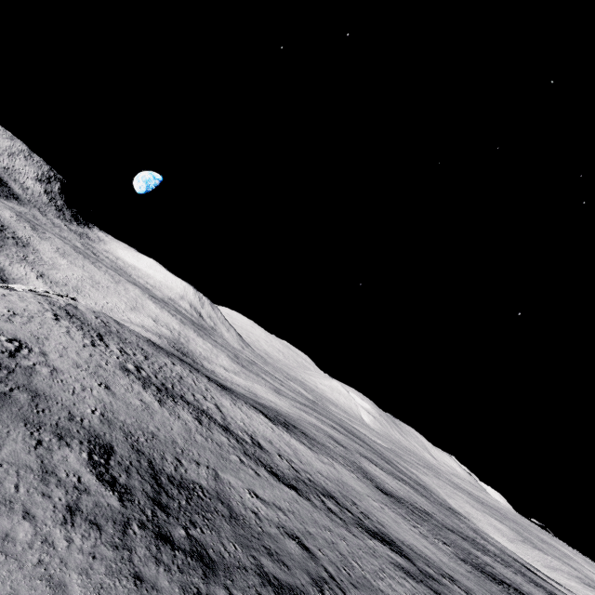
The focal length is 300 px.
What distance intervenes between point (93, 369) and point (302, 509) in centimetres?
1829

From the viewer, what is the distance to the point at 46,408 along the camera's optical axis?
48.0 feet

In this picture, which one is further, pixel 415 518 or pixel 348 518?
pixel 415 518

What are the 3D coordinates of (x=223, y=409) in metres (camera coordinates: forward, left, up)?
(33.69, 8.37, -12.69)

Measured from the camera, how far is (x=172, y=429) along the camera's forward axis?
21.0 m

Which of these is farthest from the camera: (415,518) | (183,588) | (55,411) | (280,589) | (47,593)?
(415,518)

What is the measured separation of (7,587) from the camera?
672 centimetres

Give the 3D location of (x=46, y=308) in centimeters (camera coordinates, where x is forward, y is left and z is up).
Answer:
(2975, 2506, -107)

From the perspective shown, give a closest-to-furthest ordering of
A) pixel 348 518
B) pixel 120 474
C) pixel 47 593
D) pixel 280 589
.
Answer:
pixel 47 593 < pixel 280 589 < pixel 120 474 < pixel 348 518

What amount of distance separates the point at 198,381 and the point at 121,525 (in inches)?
1177

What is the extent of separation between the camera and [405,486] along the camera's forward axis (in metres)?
62.1

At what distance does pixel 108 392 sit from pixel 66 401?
13.5 feet

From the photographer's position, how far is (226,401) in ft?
125

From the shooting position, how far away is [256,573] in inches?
456

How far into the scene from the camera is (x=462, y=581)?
24734mm

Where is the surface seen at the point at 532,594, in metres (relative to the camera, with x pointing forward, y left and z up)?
(34.72, -27.40, -34.66)

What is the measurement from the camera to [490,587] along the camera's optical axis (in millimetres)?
27828

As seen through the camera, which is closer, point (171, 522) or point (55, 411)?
point (171, 522)

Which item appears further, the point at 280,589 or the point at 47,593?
the point at 280,589

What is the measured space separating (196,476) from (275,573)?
6.58 meters

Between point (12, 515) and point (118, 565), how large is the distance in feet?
10.9

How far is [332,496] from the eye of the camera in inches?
1074

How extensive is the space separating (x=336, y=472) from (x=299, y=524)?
21.8 metres
